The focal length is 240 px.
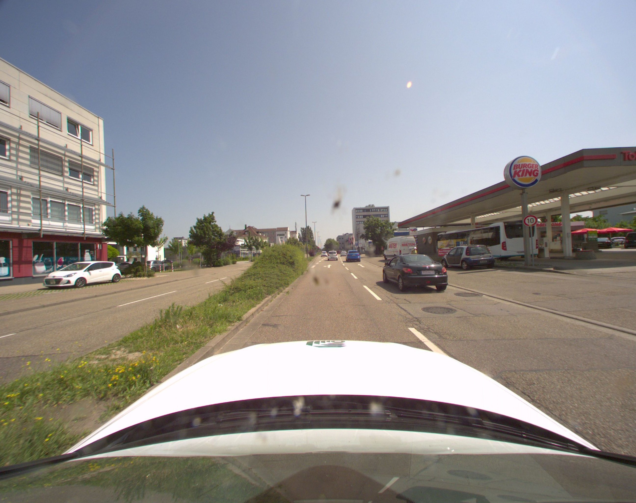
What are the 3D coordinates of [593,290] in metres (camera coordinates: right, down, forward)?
(7.90, 1.18, 6.95)

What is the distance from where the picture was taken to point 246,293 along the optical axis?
6847mm

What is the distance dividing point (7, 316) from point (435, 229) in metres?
43.8

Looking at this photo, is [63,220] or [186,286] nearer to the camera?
[186,286]

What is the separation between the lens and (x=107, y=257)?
21667 mm

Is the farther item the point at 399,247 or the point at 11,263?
the point at 399,247

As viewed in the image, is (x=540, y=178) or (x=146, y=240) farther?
(x=146, y=240)

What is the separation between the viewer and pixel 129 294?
37.8 feet

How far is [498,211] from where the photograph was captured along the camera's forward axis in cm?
2830

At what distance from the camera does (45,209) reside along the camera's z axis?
57.0ft

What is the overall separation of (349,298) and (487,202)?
2112 centimetres

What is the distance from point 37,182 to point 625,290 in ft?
100

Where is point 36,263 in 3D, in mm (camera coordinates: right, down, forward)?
(-19774, 941, 16470)

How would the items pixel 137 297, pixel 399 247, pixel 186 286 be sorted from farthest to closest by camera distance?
1. pixel 399 247
2. pixel 186 286
3. pixel 137 297

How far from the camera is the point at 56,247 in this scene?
17.7m

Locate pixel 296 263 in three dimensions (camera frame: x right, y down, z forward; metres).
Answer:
(-1.41, 0.74, 12.91)

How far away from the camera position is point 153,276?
65.6ft

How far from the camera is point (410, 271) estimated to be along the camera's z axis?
26.4ft

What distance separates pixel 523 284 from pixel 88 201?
28165 mm

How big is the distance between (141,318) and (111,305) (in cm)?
361

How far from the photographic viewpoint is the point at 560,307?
572 centimetres

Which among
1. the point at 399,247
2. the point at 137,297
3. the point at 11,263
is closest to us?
the point at 137,297

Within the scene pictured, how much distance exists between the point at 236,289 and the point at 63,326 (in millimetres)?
4097
